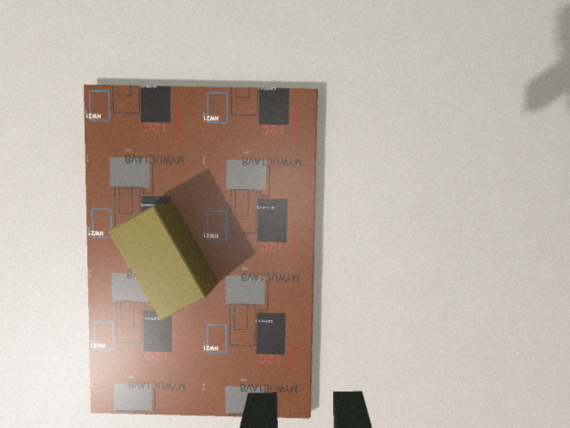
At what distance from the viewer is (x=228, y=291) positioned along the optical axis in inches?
11.38

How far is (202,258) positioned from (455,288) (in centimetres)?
16.5

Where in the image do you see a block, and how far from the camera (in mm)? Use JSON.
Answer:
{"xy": [165, 259], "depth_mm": 252}

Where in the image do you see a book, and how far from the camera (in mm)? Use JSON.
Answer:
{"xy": [240, 228], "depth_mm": 285}

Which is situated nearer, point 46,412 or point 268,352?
point 268,352

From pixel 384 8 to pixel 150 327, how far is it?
9.91 inches

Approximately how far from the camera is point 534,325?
28.8cm

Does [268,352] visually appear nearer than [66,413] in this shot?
Yes

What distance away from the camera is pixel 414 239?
288 millimetres

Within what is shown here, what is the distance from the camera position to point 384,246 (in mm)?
290

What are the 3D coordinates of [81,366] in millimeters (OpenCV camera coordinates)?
(-137, 102, 309)

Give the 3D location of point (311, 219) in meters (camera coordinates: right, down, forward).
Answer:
(0.017, 0.004, 0.282)

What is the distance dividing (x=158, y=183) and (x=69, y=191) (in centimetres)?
6.3

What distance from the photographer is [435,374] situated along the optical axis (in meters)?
0.295

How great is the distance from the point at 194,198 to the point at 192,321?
0.079 metres

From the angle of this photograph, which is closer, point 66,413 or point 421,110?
point 421,110

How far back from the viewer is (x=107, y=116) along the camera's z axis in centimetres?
28.4

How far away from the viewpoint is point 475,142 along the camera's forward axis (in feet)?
0.921

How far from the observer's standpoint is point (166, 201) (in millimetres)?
286
